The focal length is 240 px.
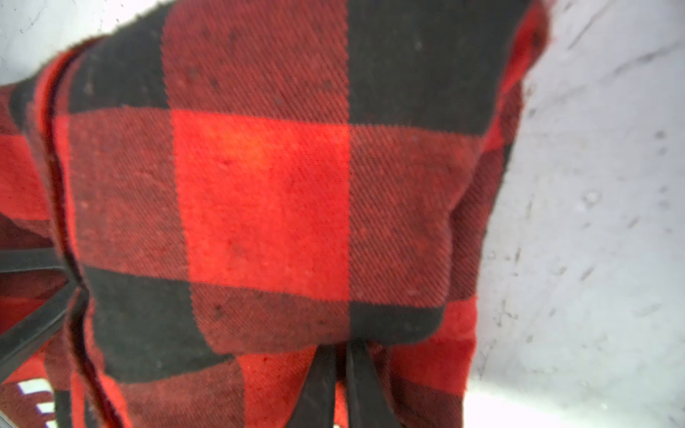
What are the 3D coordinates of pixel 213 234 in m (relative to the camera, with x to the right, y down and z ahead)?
(-0.033, 0.006, 0.063)

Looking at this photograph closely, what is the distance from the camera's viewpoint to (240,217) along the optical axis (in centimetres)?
6.1

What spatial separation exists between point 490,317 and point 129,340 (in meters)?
0.12

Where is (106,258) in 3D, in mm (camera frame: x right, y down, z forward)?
(-65, 13, 67)

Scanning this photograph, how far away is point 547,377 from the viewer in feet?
0.26

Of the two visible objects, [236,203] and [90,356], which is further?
[90,356]

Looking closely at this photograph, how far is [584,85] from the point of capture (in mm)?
64

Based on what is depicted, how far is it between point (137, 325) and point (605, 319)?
0.14 meters

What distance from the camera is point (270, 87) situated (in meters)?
0.05

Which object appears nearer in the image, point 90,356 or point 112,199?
point 112,199

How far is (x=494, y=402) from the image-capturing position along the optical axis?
8.7 centimetres

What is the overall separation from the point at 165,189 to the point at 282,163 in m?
0.03

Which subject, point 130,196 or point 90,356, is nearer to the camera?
point 130,196

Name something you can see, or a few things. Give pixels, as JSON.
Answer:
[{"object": "shirt", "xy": [259, 203]}]

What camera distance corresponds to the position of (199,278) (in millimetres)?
66

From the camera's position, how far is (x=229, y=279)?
0.07m

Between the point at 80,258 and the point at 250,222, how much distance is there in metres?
0.06

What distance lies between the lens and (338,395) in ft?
0.27
